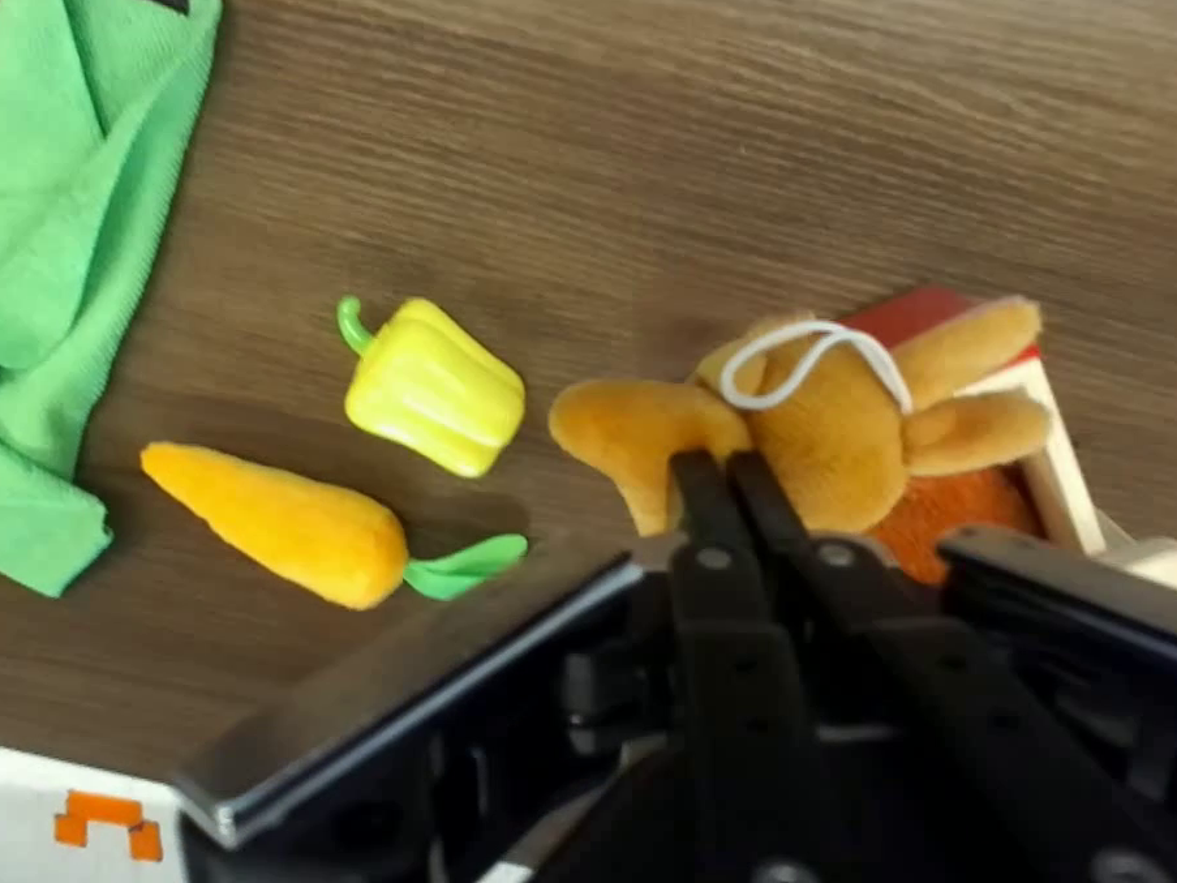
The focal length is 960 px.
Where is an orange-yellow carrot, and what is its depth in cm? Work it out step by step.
Position in the image: (305, 526)
Endpoints: (148, 446), (402, 576)
Span in pixels = sqrt((402 - 148)^2 + (576 - 446)^2) = 285 px
Actual span ≈ 11.2 cm
Depth = focal length * actual span / span in pixels = 960 * 11.2 / 285 = 37.7 cm
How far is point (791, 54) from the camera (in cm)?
32.3
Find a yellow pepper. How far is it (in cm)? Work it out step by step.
Position in the image: (433, 398)
Endpoints: (347, 342), (519, 424)
Span in pixels = sqrt((519 - 347)^2 + (424 - 342)^2) = 191 px
Actual span ≈ 6.8 cm
Depth = focal length * actual span / span in pixels = 960 * 6.8 / 191 = 34.2 cm
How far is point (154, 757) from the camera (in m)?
0.45
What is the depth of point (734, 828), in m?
0.07
